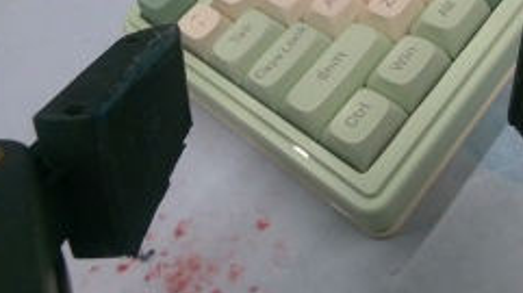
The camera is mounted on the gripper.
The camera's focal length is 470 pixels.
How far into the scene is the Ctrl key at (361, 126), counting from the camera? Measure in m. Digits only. 0.138
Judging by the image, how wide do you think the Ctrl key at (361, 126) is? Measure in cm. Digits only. 2.0
